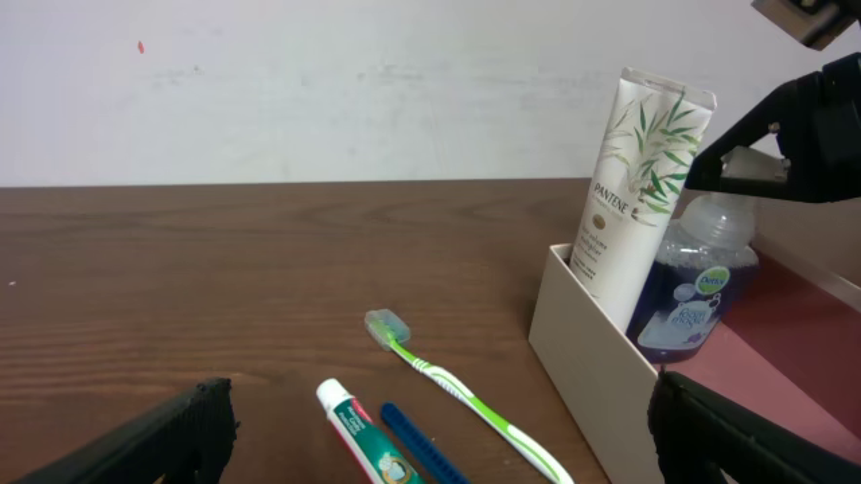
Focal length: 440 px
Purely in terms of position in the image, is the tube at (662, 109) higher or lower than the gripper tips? Higher.
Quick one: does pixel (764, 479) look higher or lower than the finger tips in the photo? Lower.
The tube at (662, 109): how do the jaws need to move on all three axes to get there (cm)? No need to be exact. 12 cm right, 4 cm up and 17 cm forward.
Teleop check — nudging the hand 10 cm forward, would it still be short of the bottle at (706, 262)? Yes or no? Yes.
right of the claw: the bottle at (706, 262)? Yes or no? Yes.
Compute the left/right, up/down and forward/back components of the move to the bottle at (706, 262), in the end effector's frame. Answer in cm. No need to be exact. 18 cm right, 7 cm down and 19 cm forward.
